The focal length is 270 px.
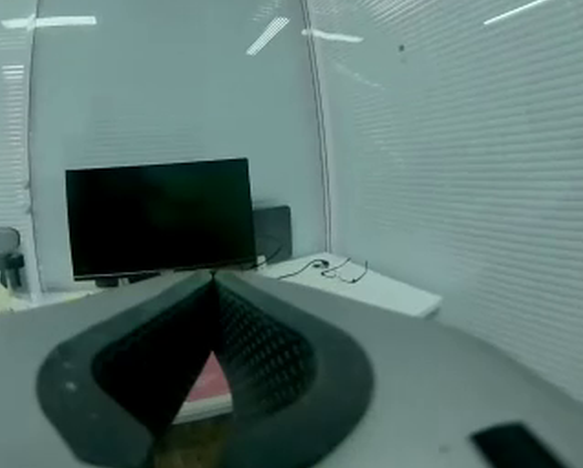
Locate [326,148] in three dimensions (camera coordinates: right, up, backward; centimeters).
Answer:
(17.3, 38.4, -127.6)

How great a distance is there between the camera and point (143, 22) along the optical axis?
0.76 meters

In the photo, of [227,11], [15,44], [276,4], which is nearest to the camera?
[15,44]

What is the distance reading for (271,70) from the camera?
1080 millimetres

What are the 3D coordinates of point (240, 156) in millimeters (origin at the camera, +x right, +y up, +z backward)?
(-203, 313, -1096)

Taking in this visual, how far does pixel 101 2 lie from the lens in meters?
0.64

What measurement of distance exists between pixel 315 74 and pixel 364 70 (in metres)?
0.31

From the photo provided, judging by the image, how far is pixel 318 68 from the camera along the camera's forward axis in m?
1.17

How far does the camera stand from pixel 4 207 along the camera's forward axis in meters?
0.68

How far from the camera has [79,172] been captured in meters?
0.68

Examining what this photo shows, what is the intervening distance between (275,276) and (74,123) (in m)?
0.97

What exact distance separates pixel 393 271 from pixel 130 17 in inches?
56.67

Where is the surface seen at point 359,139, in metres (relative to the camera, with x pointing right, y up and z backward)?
(0.286, 0.363, -1.102)

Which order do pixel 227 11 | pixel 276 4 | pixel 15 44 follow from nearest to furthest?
pixel 15 44 < pixel 227 11 < pixel 276 4

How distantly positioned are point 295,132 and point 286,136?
0.05m

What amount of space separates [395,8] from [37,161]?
141.9 cm

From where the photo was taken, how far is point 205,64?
0.93 m

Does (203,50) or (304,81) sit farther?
(304,81)

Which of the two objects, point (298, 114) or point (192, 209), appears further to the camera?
point (298, 114)

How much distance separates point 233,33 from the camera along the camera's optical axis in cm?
95.3

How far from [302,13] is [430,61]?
29.52 inches

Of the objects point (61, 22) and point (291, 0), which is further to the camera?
point (291, 0)

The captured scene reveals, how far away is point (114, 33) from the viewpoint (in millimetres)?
713
